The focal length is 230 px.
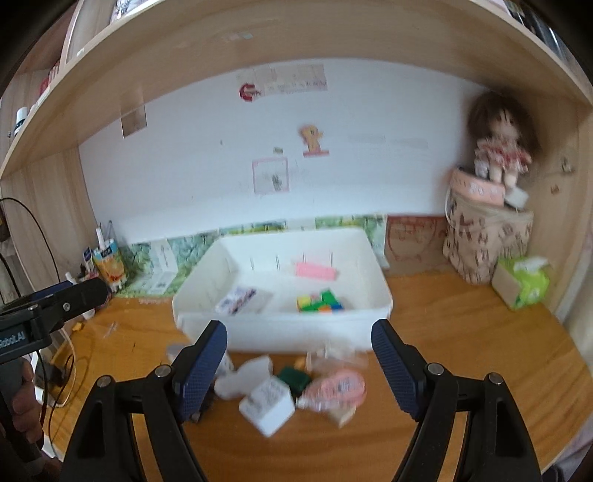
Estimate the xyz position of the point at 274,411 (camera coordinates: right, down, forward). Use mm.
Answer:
(-26, 153, 199)

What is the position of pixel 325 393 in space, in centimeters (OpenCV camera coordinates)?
(2.7, 14.1, 21.5)

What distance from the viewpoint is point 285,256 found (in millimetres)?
495

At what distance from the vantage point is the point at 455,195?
15.45 inches

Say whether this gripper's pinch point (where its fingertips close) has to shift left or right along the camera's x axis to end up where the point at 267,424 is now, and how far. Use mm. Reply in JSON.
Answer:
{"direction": "left", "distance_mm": 35}

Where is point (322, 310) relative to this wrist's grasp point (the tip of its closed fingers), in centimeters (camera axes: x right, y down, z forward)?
(3.0, 3.1, 18.1)

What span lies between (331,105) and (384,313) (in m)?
0.374

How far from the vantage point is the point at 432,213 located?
459 mm

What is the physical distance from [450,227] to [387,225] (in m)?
0.154

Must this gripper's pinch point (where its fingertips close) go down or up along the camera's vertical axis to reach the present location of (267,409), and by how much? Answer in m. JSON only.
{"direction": "down", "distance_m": 0.112}

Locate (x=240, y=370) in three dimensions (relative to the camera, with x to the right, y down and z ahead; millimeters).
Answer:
(-79, 145, 273)

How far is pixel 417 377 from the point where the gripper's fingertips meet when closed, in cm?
7.5

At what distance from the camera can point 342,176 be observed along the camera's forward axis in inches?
16.93

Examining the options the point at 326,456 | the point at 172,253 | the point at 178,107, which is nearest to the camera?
the point at 326,456

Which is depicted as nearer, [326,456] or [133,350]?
[326,456]

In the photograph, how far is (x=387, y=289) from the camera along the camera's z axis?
0.281 meters

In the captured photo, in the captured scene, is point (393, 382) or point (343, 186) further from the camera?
point (343, 186)

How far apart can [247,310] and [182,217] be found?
28.2cm

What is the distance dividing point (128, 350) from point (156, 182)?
0.370 m

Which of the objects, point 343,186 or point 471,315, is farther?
point 343,186

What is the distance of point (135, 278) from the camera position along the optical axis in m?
0.546

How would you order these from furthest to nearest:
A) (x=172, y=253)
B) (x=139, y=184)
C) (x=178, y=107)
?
(x=172, y=253) > (x=139, y=184) > (x=178, y=107)

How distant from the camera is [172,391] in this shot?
63mm

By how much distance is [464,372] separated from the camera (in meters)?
0.236

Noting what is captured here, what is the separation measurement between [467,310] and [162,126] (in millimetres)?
716

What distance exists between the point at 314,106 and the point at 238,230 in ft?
1.004

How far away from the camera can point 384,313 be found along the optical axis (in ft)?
0.838
